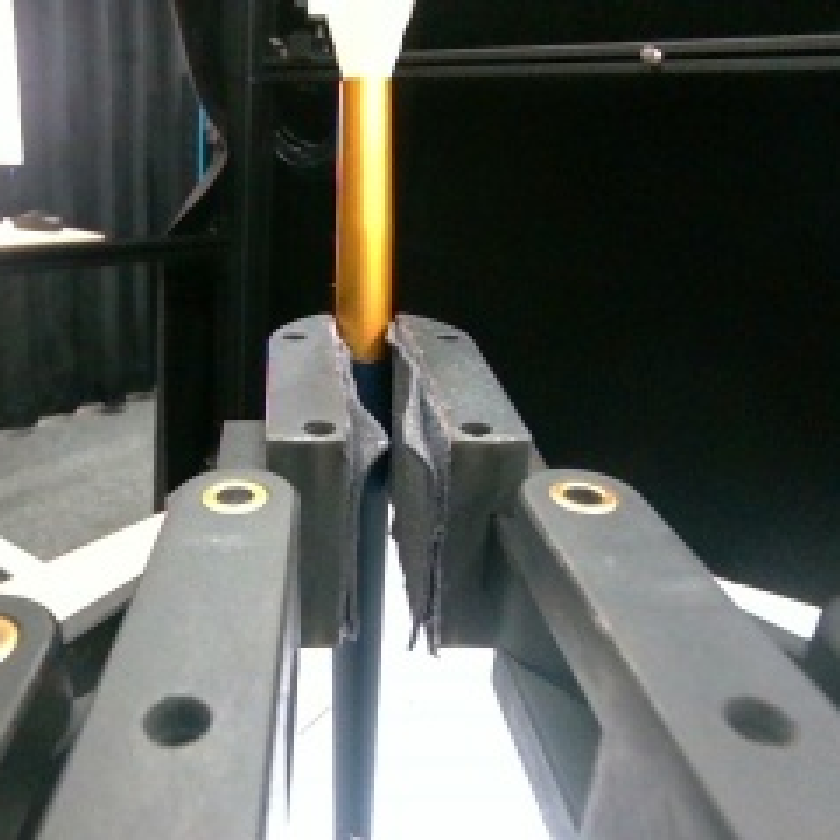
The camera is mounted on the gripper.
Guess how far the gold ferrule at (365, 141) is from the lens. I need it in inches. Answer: It's 4.2 in away.
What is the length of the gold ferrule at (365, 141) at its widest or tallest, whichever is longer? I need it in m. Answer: I'd put the gold ferrule at (365, 141) at 0.040 m.
